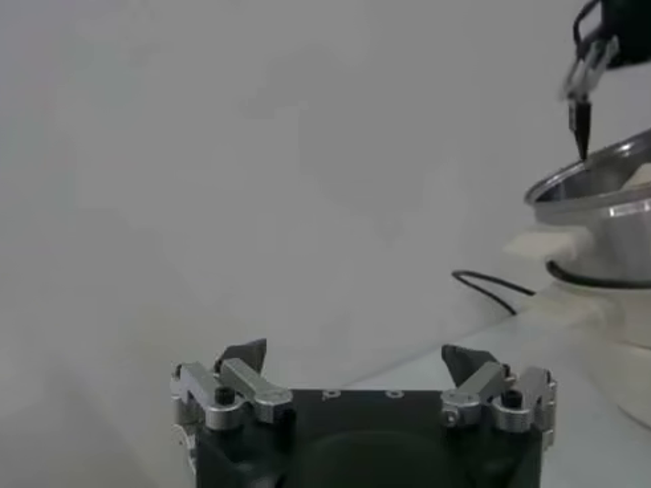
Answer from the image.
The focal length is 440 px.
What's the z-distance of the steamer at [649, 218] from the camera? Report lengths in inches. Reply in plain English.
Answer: Close to 11.2 in.
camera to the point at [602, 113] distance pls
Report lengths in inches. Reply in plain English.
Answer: Roughly 26.9 in.
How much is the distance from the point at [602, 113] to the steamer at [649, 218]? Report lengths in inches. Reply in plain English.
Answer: Estimated: 19.5 in.
